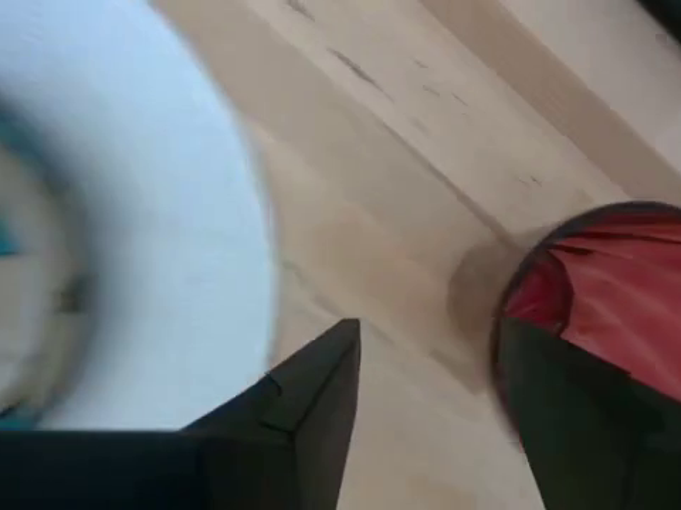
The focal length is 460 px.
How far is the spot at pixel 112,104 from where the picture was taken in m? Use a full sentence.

In camera coordinates, the spot at pixel 112,104 has a depth of 0.23 metres.

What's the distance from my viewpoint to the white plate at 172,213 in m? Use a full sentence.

In camera coordinates, the white plate at 172,213 has a depth of 0.24 metres.

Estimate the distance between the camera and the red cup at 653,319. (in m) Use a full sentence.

From where the picture was taken, the red cup at 653,319 is about 0.24 metres away.

